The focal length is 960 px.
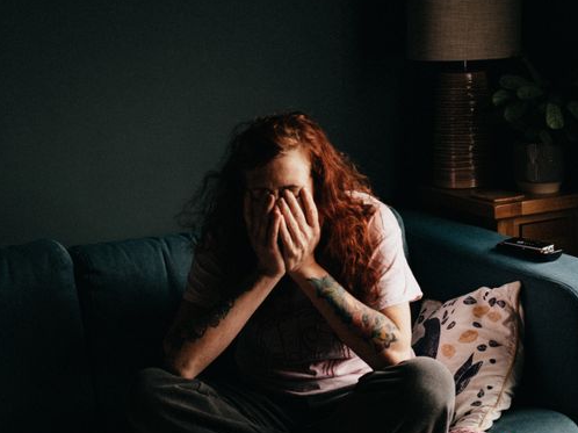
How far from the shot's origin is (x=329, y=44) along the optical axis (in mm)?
2832

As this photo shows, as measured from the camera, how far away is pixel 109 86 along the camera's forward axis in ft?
8.28

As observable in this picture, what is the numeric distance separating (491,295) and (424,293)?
37cm

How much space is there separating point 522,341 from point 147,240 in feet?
3.04

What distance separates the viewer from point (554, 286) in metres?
2.13

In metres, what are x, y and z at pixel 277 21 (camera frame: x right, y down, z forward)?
(-0.03, -0.56, 2.73)

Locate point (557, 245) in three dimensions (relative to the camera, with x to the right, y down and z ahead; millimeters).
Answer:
(785, 85, 2796)

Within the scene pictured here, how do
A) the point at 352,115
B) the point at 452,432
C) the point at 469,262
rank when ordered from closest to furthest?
the point at 452,432 → the point at 469,262 → the point at 352,115

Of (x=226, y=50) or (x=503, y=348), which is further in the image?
(x=226, y=50)

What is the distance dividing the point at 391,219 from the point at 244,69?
2.59 ft

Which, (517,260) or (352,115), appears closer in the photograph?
(517,260)

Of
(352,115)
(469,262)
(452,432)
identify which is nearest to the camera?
(452,432)

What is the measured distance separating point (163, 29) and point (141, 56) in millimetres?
95

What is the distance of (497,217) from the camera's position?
2655 mm

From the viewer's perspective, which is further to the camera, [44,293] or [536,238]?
[536,238]

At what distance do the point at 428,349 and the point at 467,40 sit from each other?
95 cm

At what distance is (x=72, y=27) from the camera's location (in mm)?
2450

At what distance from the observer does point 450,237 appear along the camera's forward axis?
2546 millimetres

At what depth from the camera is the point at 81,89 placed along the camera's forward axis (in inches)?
98.0

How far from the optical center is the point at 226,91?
2.69 metres

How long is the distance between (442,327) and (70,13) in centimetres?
122

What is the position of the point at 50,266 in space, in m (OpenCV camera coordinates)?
(-0.54, 0.11, 2.21)

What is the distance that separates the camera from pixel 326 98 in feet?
9.37
